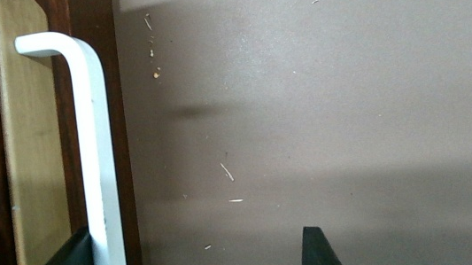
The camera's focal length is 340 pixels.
Prompt: does the handle at (47, 43) fall within 20 cm of gripper tips
Format: JSON
Response: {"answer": true}

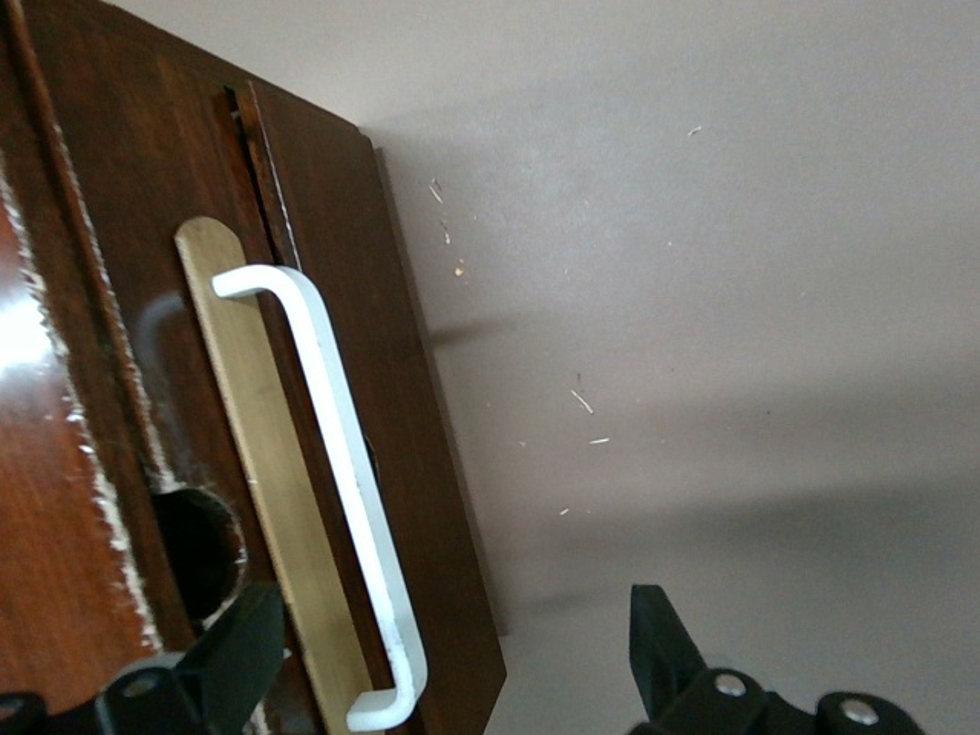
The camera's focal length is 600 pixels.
Prompt: does the handle at (378, 711) fall within 10 cm of gripper tips
Format: JSON
Response: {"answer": true}

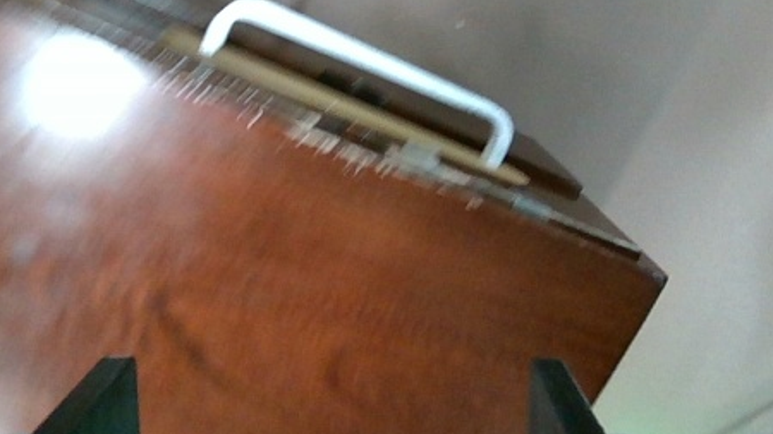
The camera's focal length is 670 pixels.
Prompt: does the handle at (258, 12) fall within 27 cm of gripper tips
Format: JSON
Response: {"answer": true}

